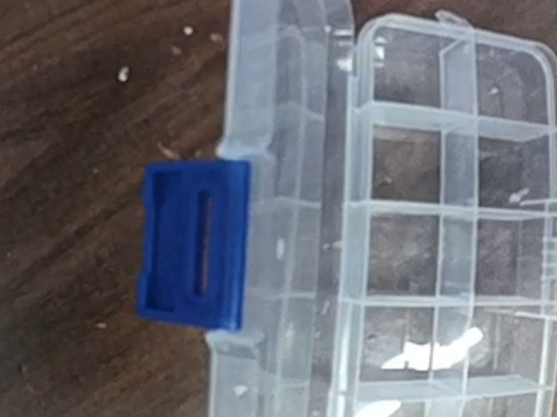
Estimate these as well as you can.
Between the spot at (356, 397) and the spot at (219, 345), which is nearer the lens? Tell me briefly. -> The spot at (219, 345) sits closer.
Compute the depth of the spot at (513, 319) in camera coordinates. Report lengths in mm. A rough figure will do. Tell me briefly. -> Around 164 mm.
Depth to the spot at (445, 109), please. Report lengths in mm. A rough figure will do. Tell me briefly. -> The spot at (445, 109) sits about 164 mm away.
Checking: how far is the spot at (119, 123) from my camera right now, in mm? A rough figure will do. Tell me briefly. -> About 149 mm from the camera.
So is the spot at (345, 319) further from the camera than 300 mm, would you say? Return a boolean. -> False
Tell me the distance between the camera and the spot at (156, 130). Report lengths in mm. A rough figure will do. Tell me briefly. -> 151 mm or so.
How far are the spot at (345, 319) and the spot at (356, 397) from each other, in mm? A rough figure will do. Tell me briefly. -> It comes to 21 mm.
